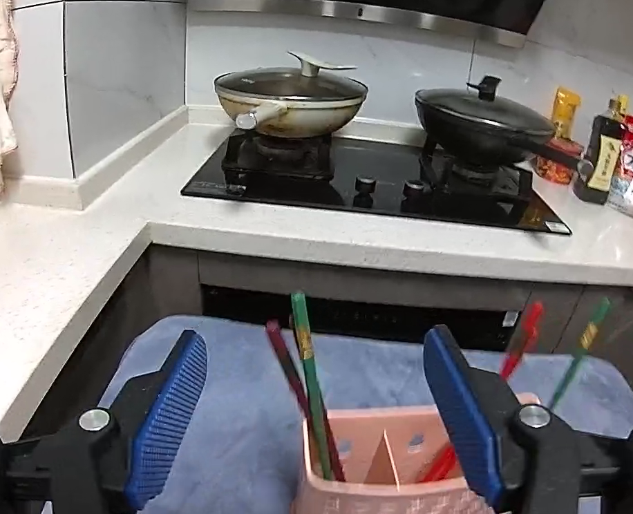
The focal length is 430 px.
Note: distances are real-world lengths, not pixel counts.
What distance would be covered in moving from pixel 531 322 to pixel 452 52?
97.4 centimetres

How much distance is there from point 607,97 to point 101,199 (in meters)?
1.385

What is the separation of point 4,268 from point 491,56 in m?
1.206

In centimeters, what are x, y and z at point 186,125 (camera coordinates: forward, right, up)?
(110.8, -36.5, 36.3)

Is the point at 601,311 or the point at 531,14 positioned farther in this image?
the point at 531,14

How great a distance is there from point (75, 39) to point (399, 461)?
0.717 metres

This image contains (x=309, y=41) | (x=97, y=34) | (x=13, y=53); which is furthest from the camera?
(x=309, y=41)

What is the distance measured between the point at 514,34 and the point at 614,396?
890 mm

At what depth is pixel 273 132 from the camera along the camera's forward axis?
78.5 cm

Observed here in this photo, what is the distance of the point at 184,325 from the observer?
0.539m

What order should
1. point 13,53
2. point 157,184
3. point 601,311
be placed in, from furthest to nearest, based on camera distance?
point 157,184 → point 13,53 → point 601,311

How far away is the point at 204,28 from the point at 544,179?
3.317 ft

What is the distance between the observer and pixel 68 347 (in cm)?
43.1

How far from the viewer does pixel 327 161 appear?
0.902 meters

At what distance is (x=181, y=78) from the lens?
1.049 meters

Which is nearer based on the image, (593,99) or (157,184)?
(157,184)

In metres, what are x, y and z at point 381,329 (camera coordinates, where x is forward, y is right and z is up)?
(0.755, 0.116, -0.131)

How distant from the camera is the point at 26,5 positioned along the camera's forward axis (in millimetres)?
468

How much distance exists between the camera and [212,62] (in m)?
1.058

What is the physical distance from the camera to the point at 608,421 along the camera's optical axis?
0.433 m

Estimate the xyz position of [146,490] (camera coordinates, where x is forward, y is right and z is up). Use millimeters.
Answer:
(69, -32, -46)

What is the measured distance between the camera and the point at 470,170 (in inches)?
34.54

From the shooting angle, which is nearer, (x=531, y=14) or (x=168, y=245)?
(x=168, y=245)
